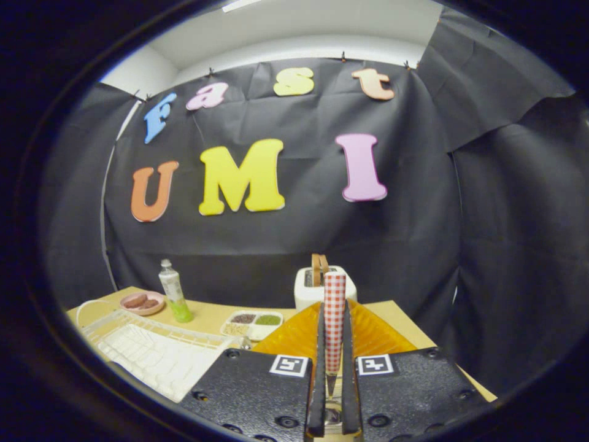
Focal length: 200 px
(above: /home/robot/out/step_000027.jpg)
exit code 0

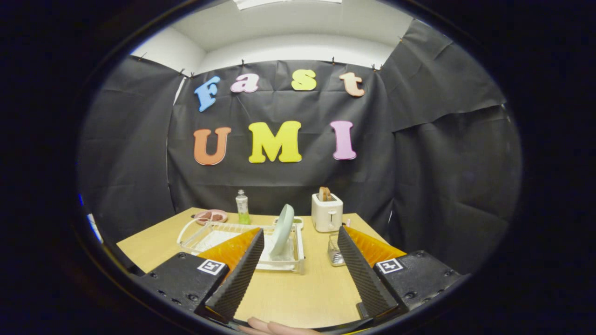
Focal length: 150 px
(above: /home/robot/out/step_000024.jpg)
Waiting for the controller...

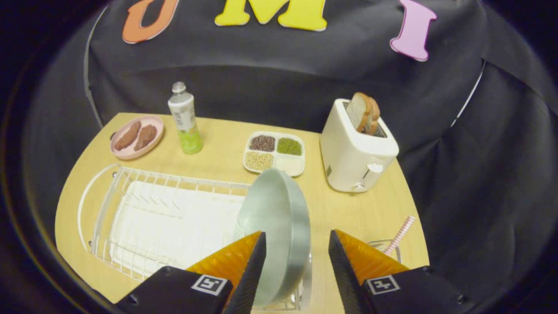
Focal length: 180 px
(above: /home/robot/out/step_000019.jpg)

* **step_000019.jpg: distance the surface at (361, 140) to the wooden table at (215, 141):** 16.3 inches
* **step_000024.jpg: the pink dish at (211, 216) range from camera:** 28.5 inches
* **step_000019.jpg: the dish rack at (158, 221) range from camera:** 12.3 inches
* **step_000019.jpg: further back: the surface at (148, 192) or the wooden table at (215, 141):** The wooden table at (215, 141)
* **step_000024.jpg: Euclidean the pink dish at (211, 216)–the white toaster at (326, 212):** 25.8 inches
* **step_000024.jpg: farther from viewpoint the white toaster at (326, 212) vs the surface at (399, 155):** The surface at (399, 155)
